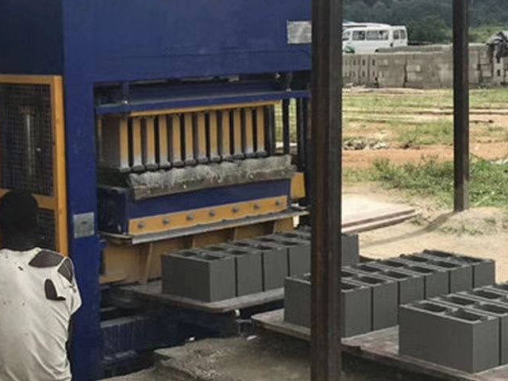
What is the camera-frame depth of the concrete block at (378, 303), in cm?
520.3
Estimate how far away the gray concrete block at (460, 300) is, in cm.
496.9
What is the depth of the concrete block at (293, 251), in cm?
603.5
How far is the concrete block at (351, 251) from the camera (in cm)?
639.1
